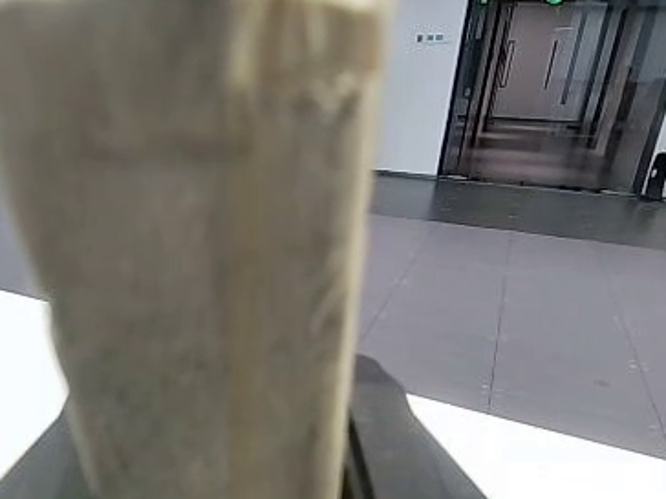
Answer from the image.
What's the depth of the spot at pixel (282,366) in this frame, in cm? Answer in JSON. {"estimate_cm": 5.3}
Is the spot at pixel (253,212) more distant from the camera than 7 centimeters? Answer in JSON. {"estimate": false}
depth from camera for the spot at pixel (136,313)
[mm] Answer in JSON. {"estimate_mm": 50}
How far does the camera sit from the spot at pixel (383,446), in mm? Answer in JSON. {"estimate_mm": 66}
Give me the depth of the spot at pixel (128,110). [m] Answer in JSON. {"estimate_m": 0.047}
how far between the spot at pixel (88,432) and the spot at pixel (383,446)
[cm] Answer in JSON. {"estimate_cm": 3.4}
